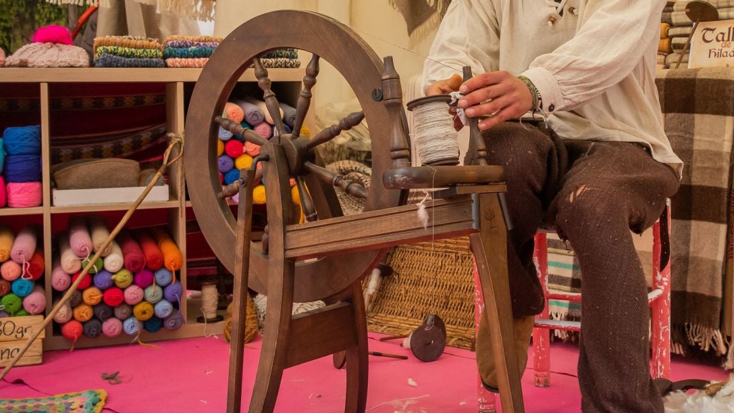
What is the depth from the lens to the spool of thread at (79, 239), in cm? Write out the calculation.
Edge pixels: (74, 219), (85, 258)
Actual span parallel to the image plane: about 14.9 cm
Span in pixels = sqrt((85 - 74)^2 + (258 - 219)^2) = 41 px
Focal length: about 940 px
Depth = focal length * actual span / span in pixels = 940 * 14.9 / 41 = 341.6 cm
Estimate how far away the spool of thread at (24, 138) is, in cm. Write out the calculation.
Edge pixels: (2, 139), (40, 139)
Actual span parallel to the image plane: about 14.3 cm
Span in pixels = 40 - 2 = 38 px
Depth = focal length * actual span / span in pixels = 940 * 14.3 / 38 = 353.7 cm
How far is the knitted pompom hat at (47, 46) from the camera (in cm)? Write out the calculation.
Edge pixels: (5, 59), (89, 58)
Actual span parallel to the image plane: about 31.3 cm
Span in pixels = sqrt((89 - 5)^2 + (59 - 58)^2) = 84 px
Depth = focal length * actual span / span in pixels = 940 * 31.3 / 84 = 350.3 cm
